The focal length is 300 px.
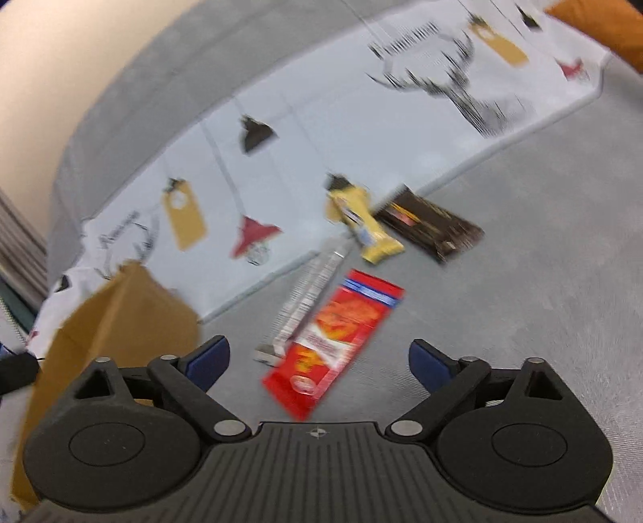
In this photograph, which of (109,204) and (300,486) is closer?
(300,486)

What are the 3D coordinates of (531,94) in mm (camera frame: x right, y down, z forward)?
(315, -264, 306)

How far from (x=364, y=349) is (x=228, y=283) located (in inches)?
9.42

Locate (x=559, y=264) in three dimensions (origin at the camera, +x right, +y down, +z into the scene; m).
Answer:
(0.185, -0.006, 0.179)

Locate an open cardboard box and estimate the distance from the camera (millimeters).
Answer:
(117, 318), 250 millimeters

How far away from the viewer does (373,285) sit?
268 millimetres

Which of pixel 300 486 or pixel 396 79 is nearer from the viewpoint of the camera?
pixel 300 486

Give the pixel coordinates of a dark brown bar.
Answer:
[432,225]

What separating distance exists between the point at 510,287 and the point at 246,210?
0.349 m

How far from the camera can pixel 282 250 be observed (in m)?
0.384

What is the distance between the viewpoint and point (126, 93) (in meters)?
0.441

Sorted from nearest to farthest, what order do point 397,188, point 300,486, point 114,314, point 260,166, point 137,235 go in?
point 300,486 → point 114,314 → point 397,188 → point 260,166 → point 137,235

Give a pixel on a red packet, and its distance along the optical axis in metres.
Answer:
[334,342], 0.247 metres

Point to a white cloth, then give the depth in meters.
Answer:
(362, 121), 0.383 meters

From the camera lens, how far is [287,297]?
1.083ft

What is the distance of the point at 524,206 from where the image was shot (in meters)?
0.231

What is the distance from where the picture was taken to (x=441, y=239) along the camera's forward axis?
251 mm

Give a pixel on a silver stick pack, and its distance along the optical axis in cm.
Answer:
(308, 298), 30.2 cm

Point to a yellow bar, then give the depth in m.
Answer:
(364,223), 0.306 m

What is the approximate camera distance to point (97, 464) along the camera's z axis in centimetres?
3.6

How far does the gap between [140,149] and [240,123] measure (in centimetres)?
21.4

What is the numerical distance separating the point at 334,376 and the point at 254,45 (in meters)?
0.515

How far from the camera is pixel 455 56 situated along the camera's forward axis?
0.345 meters
